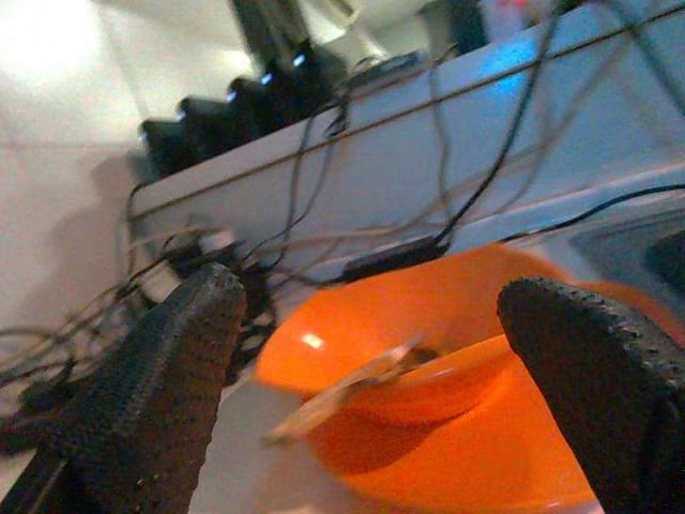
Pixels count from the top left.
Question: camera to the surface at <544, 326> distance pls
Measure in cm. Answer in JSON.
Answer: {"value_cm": 8.8}

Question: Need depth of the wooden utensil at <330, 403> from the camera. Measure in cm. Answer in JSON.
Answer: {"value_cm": 18.7}

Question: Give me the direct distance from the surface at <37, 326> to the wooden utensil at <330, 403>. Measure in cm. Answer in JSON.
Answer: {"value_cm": 53.4}

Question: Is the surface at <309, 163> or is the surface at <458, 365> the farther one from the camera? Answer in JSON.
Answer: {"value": "surface at <309, 163>"}

